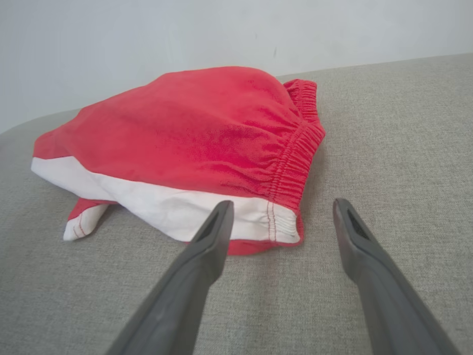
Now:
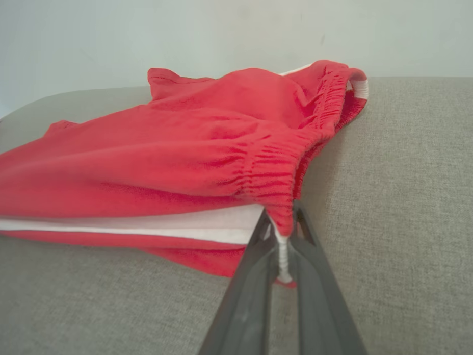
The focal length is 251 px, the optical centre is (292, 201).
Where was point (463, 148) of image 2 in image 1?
[372, 92]
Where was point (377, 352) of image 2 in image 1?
[332, 174]
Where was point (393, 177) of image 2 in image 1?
[333, 109]
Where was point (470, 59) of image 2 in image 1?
[385, 58]
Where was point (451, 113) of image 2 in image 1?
[366, 78]
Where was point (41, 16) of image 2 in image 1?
[17, 51]
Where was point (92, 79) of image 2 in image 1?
[67, 106]
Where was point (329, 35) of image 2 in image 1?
[279, 50]
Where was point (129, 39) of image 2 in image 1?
[106, 66]
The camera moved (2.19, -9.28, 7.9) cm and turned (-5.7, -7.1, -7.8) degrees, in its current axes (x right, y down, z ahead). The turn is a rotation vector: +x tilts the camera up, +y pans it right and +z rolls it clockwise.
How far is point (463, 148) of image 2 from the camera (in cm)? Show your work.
Match in image 1: (372, 92)
Lens distortion: small
Without the rotation = (372, 92) rotated by (5.7, 7.1, 7.8) degrees = (431, 70)
Parallax in y = 70 - 148 = -78 px
Pixels from centre = 70 - 201 = -131 px
Depth = (focal length * move down - pixels from centre * move ahead) / parallax = (251 * (-9.28) - (-131) * 7.9) / (-78) = (-2329.28 - (-1034.9)) / (-78) = -1294.38 / (-78) = 16.6 cm
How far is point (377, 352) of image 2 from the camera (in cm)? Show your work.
Match in image 1: (332, 174)
Lens distortion: small
Without the rotation = (332, 174) rotated by (5.7, 7.1, 7.8) degrees = (371, 155)
Parallax in y = 155 - 352 = -197 px
Pixels from centre = 155 - 201 = -46 px
Depth = (focal length * move down - pixels from centre * move ahead) / parallax = (251 * (-9.28) - (-46) * 7.9) / (-197) = (-2329.28 - (-363.4)) / (-197) = -1965.88 / (-197) = 10.0 cm
